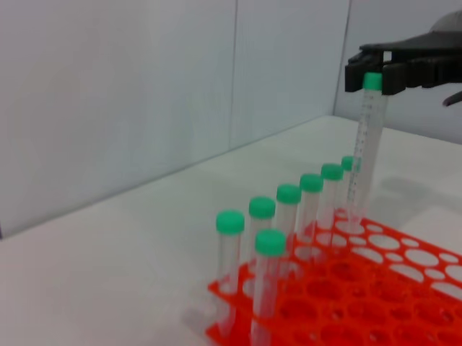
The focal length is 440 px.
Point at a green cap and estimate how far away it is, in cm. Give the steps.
Location: (270, 241)
Edges: (255, 242), (285, 242)
Span in the image = 285 − 255 = 30 px
Physical span ≈ 2.0 cm
Distance from the camera = focal length × physical span / span in the image = 440 × 2.0 / 30 = 29.3 cm
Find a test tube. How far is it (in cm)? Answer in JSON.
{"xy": [229, 220], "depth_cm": 32.0}
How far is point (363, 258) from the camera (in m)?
0.401
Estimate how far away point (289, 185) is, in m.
0.379
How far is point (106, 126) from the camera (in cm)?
55.6
